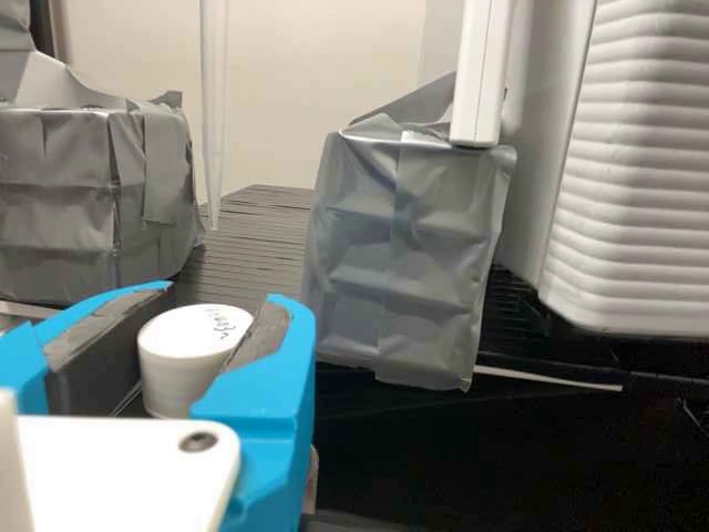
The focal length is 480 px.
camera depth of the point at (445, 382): 0.248 meters
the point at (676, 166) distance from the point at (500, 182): 0.063 meters
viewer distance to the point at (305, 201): 0.699 meters
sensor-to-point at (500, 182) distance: 0.210 meters
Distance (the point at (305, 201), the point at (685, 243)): 0.552 meters
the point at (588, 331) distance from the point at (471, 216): 0.070 meters
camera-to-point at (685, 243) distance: 0.192 meters
